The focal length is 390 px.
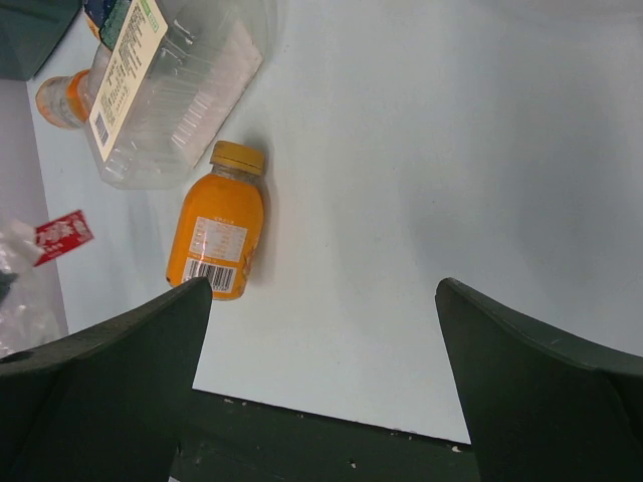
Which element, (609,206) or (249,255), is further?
(249,255)

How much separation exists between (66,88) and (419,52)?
381 millimetres

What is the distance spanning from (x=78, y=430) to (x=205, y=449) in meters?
0.411

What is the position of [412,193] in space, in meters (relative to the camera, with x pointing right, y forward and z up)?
(0.053, 0.240, 0.031)

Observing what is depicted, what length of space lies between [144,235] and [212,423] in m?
0.230

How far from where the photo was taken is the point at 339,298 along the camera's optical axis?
0.286m

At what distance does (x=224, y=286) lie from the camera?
0.951ft

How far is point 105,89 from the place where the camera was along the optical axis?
31.5 centimetres

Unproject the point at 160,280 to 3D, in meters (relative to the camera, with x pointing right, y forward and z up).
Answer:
(-0.193, 0.457, -0.044)

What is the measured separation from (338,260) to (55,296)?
0.658 metres

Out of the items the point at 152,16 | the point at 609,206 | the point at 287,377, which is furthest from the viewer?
the point at 287,377

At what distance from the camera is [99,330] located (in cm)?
9.5

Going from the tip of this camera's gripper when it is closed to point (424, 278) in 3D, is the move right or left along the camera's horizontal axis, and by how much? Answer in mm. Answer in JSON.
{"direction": "right", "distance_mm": 62}

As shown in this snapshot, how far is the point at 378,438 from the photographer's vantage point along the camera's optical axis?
0.907ft

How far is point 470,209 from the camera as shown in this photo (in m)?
0.219

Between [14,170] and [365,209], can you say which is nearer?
[365,209]

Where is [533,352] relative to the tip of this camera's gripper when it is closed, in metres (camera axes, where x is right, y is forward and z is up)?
(0.044, -0.069, -0.006)

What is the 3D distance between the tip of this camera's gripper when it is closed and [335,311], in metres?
0.145

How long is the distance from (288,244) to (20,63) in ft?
1.923

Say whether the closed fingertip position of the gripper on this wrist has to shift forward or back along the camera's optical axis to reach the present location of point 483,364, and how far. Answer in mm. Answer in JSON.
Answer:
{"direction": "back", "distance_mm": 43}

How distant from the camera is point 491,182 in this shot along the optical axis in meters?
0.210

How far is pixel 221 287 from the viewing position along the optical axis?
0.289 metres

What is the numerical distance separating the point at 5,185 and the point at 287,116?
65.7cm

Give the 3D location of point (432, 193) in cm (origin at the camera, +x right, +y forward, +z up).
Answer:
(6.3, 23.2, 3.0)

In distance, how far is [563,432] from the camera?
7.0 cm

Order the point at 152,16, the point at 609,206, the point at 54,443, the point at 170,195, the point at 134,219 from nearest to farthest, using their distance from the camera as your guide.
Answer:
1. the point at 54,443
2. the point at 609,206
3. the point at 152,16
4. the point at 170,195
5. the point at 134,219

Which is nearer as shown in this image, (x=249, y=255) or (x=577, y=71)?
(x=577, y=71)
